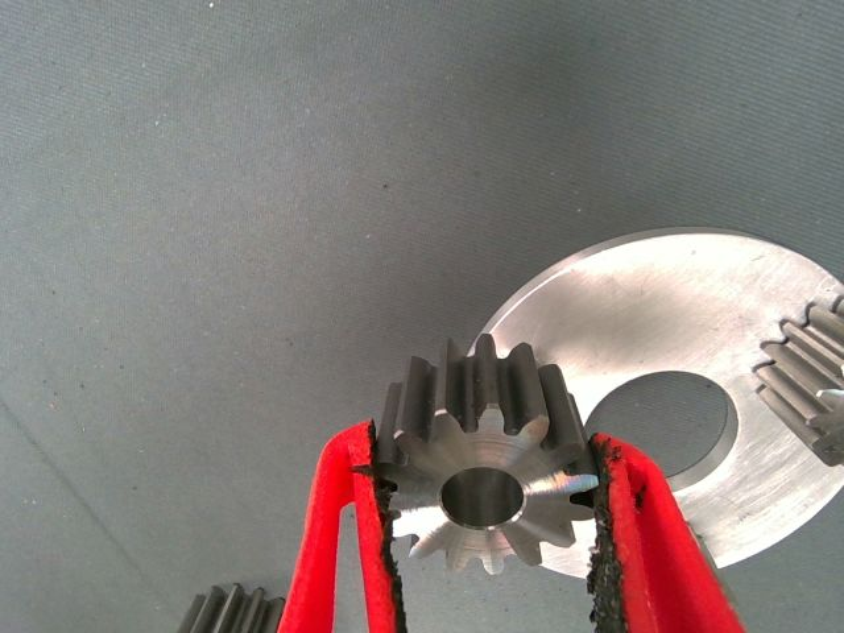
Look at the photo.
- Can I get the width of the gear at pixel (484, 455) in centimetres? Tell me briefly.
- About 3 centimeters, judging by the image.
